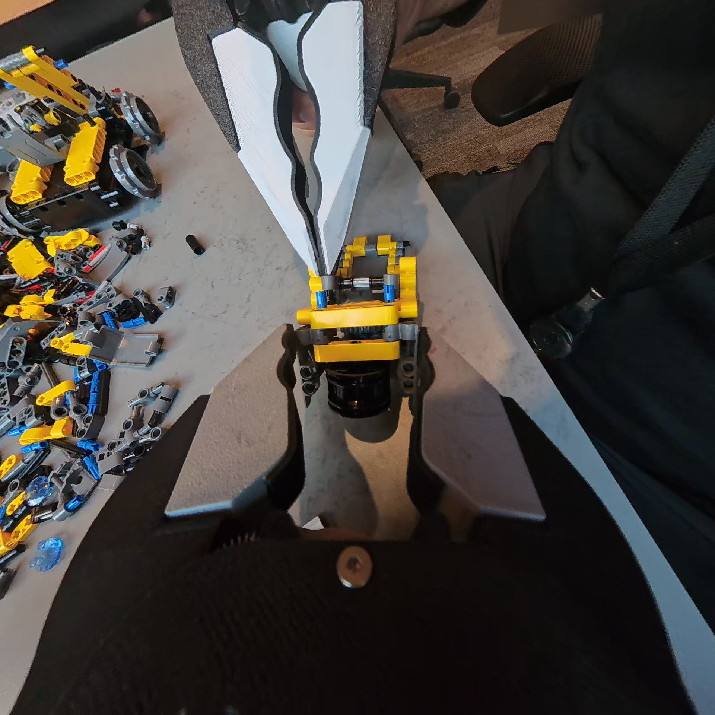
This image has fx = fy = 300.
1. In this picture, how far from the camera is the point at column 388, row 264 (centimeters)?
17.2 centimeters.
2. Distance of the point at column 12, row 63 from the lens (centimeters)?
23.6 centimeters.
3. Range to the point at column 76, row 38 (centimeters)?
43.0 centimeters.
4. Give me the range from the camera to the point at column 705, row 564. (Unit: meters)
0.174 meters.
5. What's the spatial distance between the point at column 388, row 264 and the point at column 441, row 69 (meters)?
1.712 meters.
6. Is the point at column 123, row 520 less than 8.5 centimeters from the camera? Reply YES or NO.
YES.
